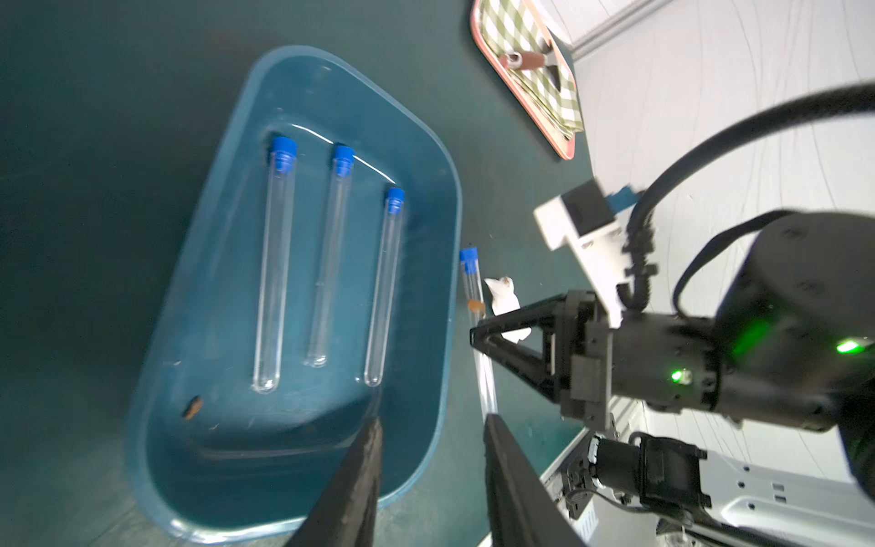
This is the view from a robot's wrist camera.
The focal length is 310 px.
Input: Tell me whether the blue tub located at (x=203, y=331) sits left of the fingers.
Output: yes
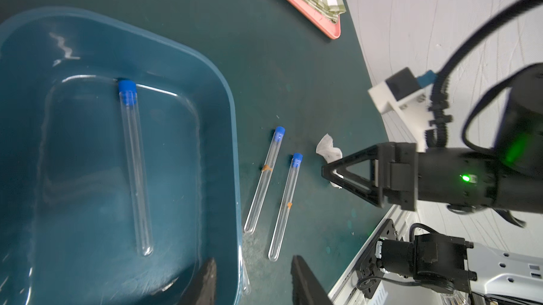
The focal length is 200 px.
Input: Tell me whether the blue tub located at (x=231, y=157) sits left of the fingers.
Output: yes
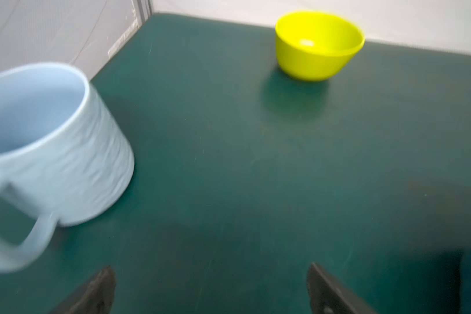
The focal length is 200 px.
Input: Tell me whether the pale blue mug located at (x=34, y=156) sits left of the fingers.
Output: yes
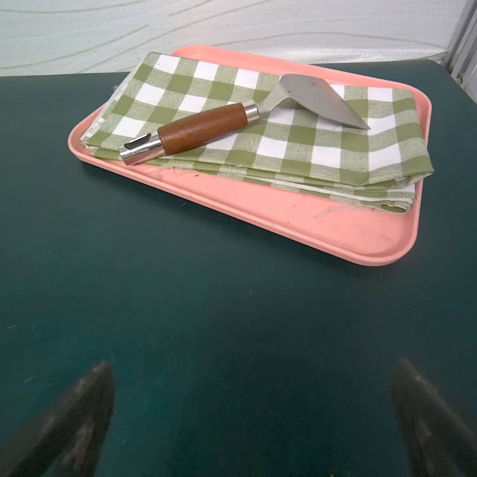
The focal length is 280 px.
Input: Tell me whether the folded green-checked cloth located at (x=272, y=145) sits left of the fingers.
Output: no
